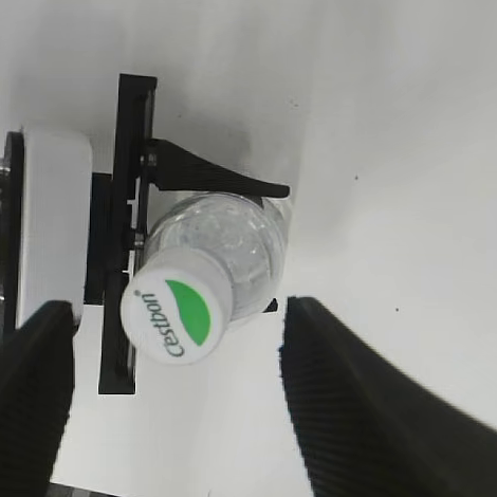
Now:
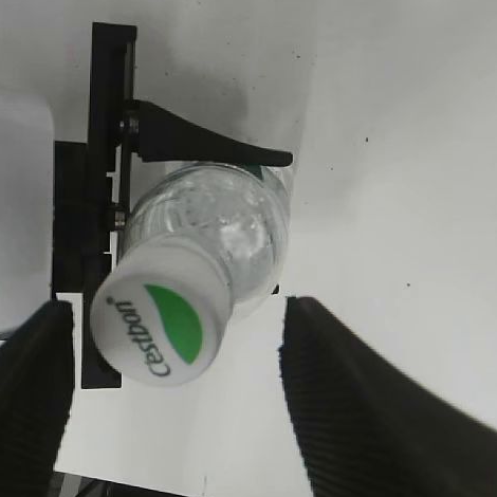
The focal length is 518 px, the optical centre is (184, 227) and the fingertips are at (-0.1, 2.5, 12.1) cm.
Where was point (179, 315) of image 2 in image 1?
[193, 304]
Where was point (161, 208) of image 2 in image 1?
[176, 227]
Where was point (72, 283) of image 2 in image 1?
[94, 296]
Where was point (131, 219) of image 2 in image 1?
[149, 239]
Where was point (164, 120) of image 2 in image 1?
[179, 155]
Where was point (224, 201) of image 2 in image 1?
[230, 225]
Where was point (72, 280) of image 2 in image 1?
[95, 293]
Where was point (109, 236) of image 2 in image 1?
[128, 254]
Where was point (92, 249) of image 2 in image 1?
[115, 264]
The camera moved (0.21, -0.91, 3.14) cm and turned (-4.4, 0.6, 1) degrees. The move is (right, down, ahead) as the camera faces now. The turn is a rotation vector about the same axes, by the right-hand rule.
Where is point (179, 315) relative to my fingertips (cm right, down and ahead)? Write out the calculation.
In image 1: (193, 304)
Lens distortion: small
With the camera's turn undone = (193, 304) rotated by (4.4, -0.6, -1) degrees = (189, 264)
Disparity in y = 264 - 315 = -51 px
Pixels from centre = 264 - 227 = 37 px
Depth = (focal length × move down - pixels from centre × move ahead) / disparity = (518 × (-0.91) - 37 × 3.14) / (-51) = (-471.38 - 116.18) / (-51) = -587.56 / (-51) = 11.5 cm
Right of the camera = (x - centre x) × depth / focal length = (179 - 184) × 11.5 / 518 = -0.1 cm
Down from the camera = (y - centre y) × depth / focal length = (315 - 227) × 11.5 / 518 = 2.0 cm
Offset = (right, down, depth) - fingertips = (-0.1, 2.0, 11.5) - (-0.1, 2.5, 12.1) = (0.0, -0.5, -0.6) cm
Between the fingers? yes
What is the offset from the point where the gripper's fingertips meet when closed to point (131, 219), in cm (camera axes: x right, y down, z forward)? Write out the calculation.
In image 1: (149, 239)
Lens distortion: small
With the camera's turn undone = (149, 239) rotated by (4.4, -0.6, -1) degrees = (143, 200)
Disparity in y = 200 - 219 = -19 px
Pixels from centre = 200 - 227 = -27 px
Depth = (focal length × move down - pixels from centre × move ahead) / disparity = (518 × (-0.91) - (-27) × 3.14) / (-19) = (-471.38 - (-84.78)) / (-19) = -386.6 / (-19) = 20.3 cm
Right of the camera = (x - centre x) × depth / focal length = (131 - 184) × 20.3 / 518 = -2.1 cm
Down from the camera = (y - centre y) × depth / focal length = (219 - 227) × 20.3 / 518 = -0.3 cm
Offset = (right, down, depth) - fingertips = (-2.1, -0.3, 20.3) - (-0.1, 2.5, 12.1) = (-2.0, -2.8, 8.2) cm
Between the fingers? no
